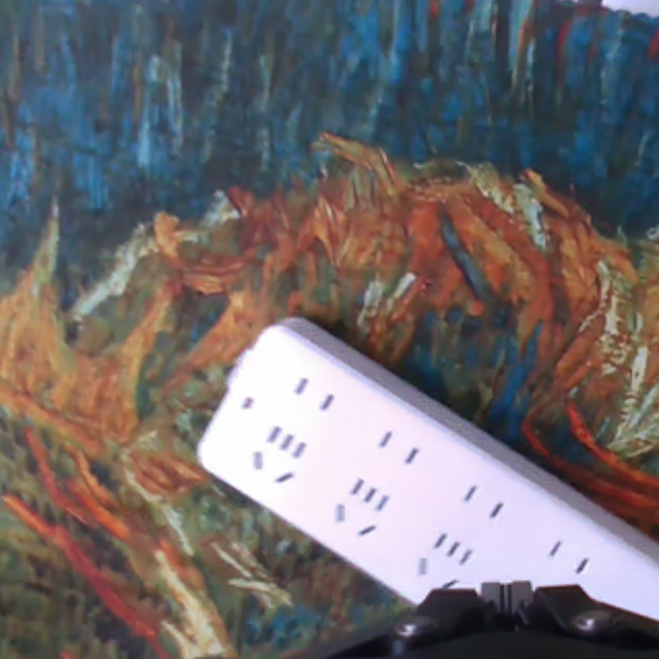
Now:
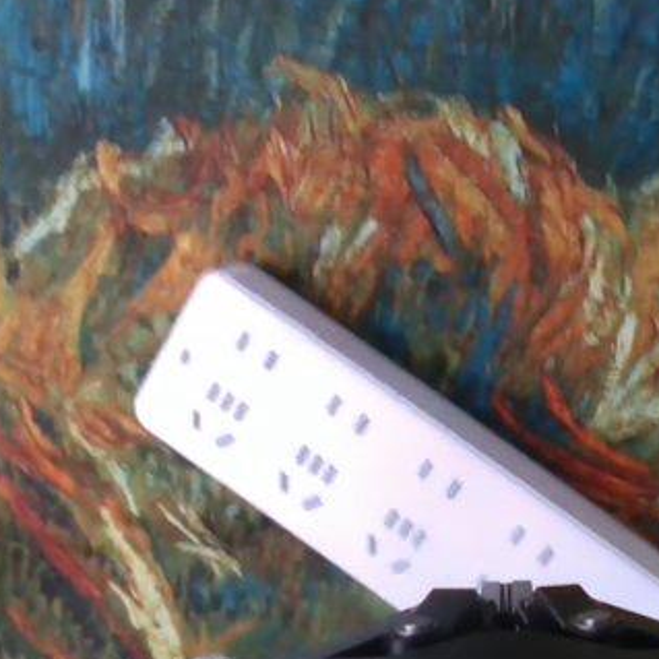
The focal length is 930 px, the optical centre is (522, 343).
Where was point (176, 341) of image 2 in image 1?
[238, 390]
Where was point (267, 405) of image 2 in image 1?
[324, 443]
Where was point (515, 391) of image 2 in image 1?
[543, 419]
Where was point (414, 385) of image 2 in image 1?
[452, 417]
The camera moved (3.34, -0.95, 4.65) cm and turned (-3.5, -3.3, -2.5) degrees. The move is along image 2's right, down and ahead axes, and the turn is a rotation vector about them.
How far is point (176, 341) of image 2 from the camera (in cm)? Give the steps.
In image 1: (238, 390)
Lens distortion: small
Without the rotation = (238, 390) rotated by (3.5, 3.3, 2.5) degrees = (295, 322)
Disparity in x = 295 - 176 = 119 px
Pixels from centre = 295 - 522 = -227 px
Depth = (focal length * move right - pixels from centre * move ahead) / disparity = (930 * 3.34 - (-227) * 4.65) / 119 = (3106.2 - (-1055.55)) / 119 = 4161.75 / 119 = 35.0 cm
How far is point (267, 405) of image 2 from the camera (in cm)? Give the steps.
In image 1: (324, 443)
Lens distortion: small
Without the rotation = (324, 443) rotated by (3.5, 3.3, 2.5) degrees = (377, 378)
Disparity in x = 377 - 267 = 110 px
Pixels from centre = 377 - 522 = -145 px
Depth = (focal length * move right - pixels from centre * move ahead) / disparity = (930 * 3.34 - (-145) * 4.65) / 110 = (3106.2 - (-674.25)) / 110 = 3780.45 / 110 = 34.4 cm
